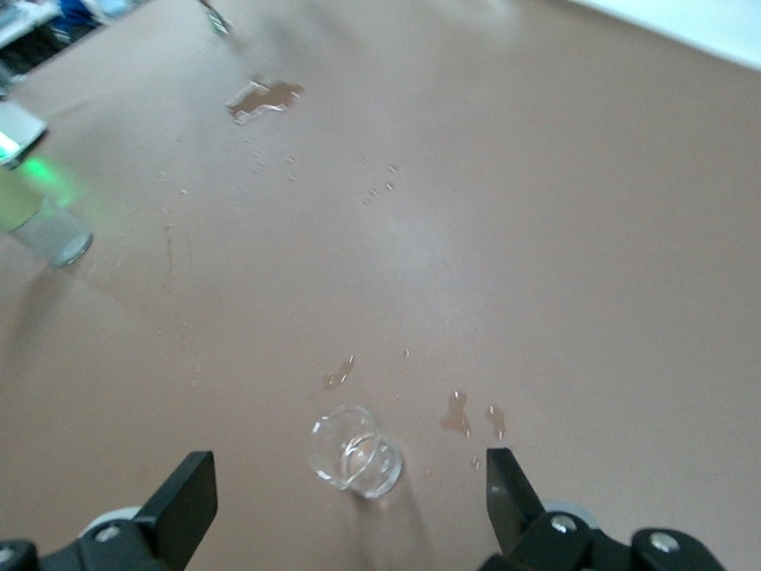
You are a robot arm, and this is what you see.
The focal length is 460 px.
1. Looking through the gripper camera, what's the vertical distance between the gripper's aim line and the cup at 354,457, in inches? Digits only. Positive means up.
-3.7
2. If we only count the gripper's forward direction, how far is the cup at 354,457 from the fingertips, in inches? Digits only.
7.1
